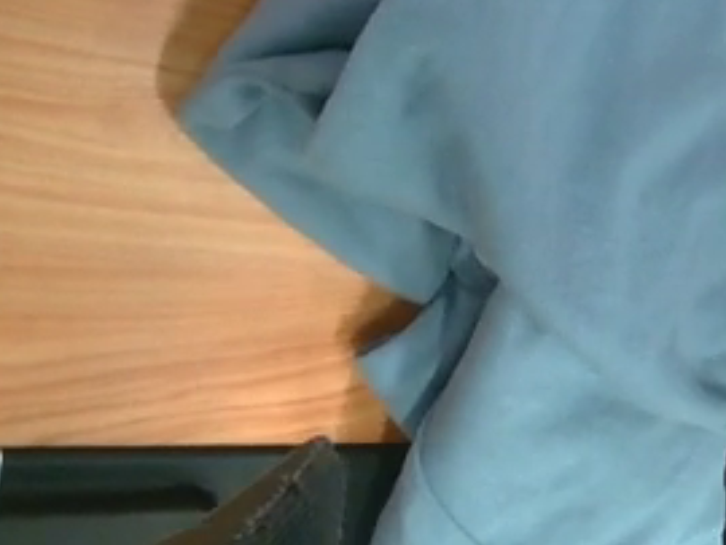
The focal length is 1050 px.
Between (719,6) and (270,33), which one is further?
(719,6)

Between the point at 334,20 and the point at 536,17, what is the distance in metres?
0.04

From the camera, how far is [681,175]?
23.3 centimetres

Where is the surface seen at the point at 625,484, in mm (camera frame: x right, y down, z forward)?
(71, 58, 278)

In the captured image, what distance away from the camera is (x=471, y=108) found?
0.21 meters

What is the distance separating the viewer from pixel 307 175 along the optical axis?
0.756ft

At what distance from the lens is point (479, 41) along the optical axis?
209 mm

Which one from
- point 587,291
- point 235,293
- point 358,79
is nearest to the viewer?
point 358,79

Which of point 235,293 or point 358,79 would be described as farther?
point 235,293

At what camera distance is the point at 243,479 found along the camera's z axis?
280 millimetres

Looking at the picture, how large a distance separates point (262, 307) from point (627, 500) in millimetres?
114

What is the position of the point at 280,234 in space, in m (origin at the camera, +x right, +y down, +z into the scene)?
(-0.018, -0.008, 0.247)

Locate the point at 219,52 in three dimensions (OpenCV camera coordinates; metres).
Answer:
(-0.027, -0.043, 0.215)

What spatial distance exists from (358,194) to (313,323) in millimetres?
51

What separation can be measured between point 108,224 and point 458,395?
0.09 m

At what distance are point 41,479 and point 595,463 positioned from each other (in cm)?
13.5

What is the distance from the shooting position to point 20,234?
8.93 inches

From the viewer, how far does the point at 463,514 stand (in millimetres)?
266

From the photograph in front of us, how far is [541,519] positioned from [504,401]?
0.05 metres

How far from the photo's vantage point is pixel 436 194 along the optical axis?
218mm

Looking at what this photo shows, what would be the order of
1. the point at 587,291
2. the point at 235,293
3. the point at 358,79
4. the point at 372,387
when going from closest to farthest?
the point at 358,79
the point at 587,291
the point at 235,293
the point at 372,387

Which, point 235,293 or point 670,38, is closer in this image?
point 670,38

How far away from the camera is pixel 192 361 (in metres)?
0.26
